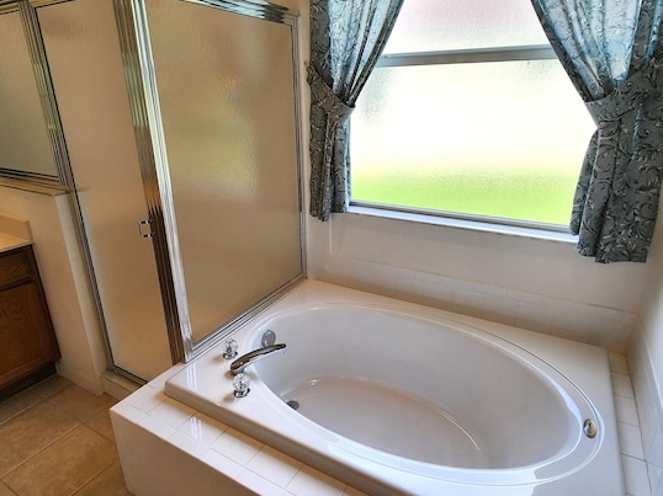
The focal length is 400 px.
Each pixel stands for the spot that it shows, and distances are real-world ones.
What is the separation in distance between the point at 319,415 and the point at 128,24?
1652 millimetres

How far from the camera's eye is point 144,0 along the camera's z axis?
1.20m

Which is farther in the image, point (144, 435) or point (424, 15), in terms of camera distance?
point (424, 15)

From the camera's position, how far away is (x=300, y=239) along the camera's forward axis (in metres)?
2.18

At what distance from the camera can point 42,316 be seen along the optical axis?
203 cm

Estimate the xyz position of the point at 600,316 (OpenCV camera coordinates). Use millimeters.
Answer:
(1075, 273, 1623)

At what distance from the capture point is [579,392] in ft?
4.61

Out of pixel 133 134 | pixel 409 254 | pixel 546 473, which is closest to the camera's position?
pixel 546 473

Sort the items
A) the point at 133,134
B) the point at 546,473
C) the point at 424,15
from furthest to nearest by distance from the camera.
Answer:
the point at 424,15
the point at 133,134
the point at 546,473

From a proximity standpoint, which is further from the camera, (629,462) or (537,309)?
(537,309)

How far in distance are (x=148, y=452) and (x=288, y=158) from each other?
1.34 meters

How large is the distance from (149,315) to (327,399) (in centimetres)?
88

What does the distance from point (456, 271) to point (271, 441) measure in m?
1.08

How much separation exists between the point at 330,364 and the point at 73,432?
47.3 inches

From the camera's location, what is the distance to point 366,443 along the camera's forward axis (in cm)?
167

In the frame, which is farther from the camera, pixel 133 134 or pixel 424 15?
pixel 424 15

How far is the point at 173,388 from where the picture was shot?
56.3 inches

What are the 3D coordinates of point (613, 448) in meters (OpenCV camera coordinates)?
(0.81, 0.57, 1.18)

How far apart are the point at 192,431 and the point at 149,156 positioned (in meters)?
0.90

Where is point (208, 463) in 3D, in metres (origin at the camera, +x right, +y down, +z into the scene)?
(-0.35, 0.62, 1.19)

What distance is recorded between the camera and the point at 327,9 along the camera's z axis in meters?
1.67

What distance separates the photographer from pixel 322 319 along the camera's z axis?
1982 millimetres

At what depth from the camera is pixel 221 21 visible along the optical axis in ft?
4.79
